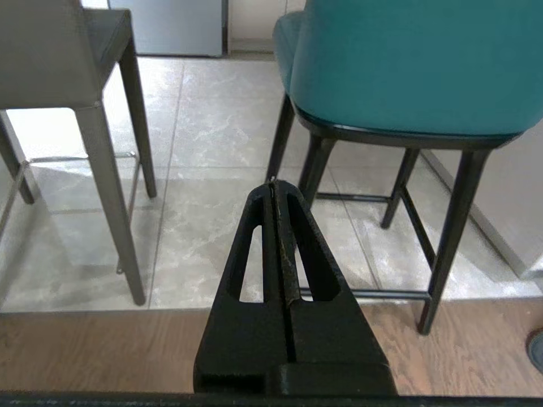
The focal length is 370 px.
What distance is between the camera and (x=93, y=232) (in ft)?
3.454

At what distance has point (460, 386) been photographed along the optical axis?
2.736 feet

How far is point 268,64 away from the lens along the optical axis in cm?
217.4

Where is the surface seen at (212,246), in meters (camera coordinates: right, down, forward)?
(-0.174, 0.126, 1.066)

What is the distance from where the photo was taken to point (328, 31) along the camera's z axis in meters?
0.441

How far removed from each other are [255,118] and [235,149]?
0.278 metres

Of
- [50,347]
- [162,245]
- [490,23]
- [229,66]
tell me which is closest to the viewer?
[490,23]

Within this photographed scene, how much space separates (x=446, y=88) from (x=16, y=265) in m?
1.068

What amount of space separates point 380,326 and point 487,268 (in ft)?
1.377

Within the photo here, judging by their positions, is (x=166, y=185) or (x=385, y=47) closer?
(x=385, y=47)

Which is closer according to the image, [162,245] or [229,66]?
[162,245]

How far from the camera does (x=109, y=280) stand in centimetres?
93.4

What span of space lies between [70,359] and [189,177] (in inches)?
27.69

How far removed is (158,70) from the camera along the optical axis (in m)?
1.992

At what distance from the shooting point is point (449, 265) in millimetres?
781

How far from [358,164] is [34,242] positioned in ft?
3.795

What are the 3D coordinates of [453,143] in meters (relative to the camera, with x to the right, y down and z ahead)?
(0.266, -0.088, 0.556)

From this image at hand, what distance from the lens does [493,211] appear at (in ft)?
3.602

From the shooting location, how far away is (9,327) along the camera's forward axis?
2.639ft

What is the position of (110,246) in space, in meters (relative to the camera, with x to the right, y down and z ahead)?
(-0.466, 0.125, 1.016)

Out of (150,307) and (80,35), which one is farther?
(150,307)

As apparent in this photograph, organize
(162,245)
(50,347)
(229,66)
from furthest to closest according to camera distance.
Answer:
1. (229,66)
2. (162,245)
3. (50,347)

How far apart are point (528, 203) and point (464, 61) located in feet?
2.309
